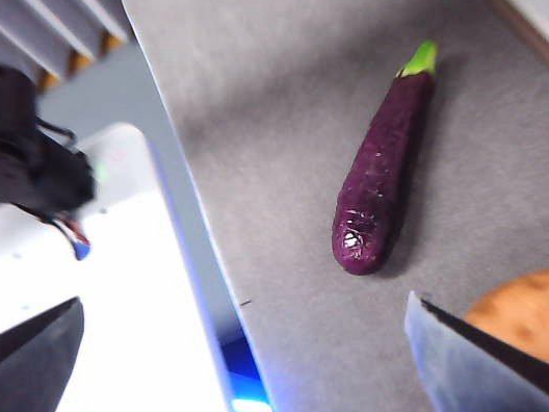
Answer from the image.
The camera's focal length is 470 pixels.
Estimate how far the eggplant sits to the left or right of the gripper tips.
0.084 m to the right.
Does the TCP fall short of the eggplant after 0.13 m along its heading?
Yep.
